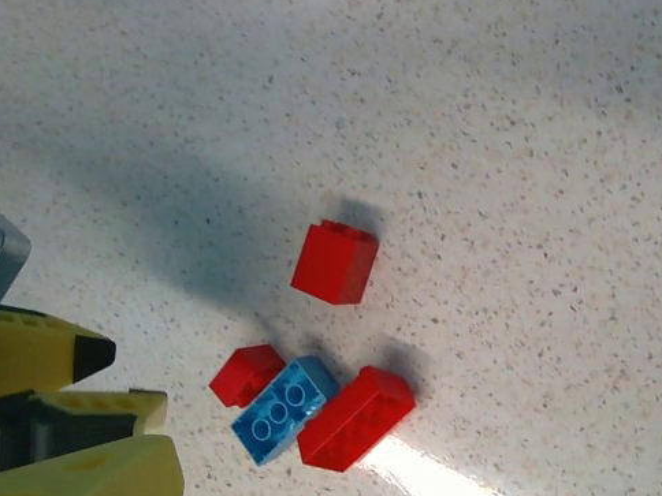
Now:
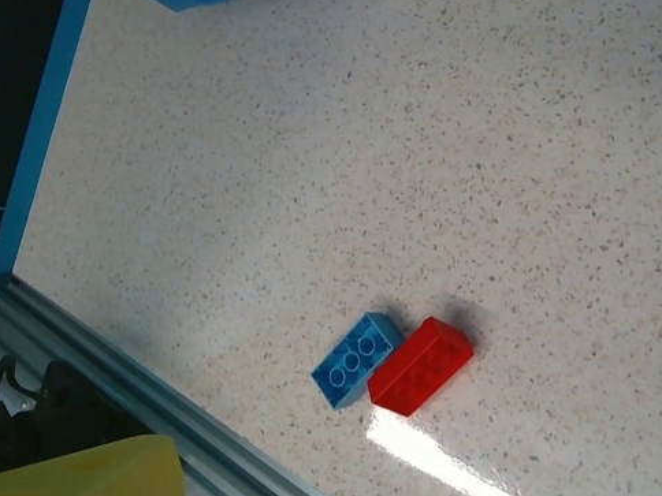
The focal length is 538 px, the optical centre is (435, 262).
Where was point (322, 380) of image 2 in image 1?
[243, 433]
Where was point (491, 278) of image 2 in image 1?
[434, 319]
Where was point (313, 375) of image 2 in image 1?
[233, 426]
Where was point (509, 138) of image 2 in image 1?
[454, 166]
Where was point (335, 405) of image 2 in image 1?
[260, 460]
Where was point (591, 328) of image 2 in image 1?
[542, 378]
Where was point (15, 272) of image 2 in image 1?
out of view
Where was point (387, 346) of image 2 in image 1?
[319, 395]
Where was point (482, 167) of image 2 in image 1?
[423, 196]
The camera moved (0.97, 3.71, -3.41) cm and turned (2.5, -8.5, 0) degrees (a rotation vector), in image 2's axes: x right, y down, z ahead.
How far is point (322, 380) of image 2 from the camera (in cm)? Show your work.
Match in image 1: (243, 433)
Lens distortion: small
Without the rotation = (243, 433) rotated by (-2.5, 8.5, 0) degrees = (327, 452)
Parallax in y = 452 − 380 = 72 px
Pixels from centre = 452 − 262 = 190 px
Depth = (focal length × move down − pixels from centre × move ahead) ÷ parallax = (538 × 3.71 − 190 × (-3.41)) ÷ 72 = (1995.98 − (-647.9)) ÷ 72 = 2643.88 ÷ 72 = 36.7 cm
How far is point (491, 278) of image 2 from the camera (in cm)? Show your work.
Match in image 1: (434, 319)
Lens distortion: small
Without the rotation = (434, 319) rotated by (-2.5, 8.5, 0) degrees = (515, 344)
Parallax in y = 344 − 278 = 66 px
Pixels from centre = 344 − 262 = 82 px
Depth = (focal length × move down − pixels from centre × move ahead) ÷ parallax = (538 × 3.71 − 82 × (-3.41)) ÷ 66 = (1995.98 − (-279.62)) ÷ 66 = 2275.6 ÷ 66 = 34.5 cm
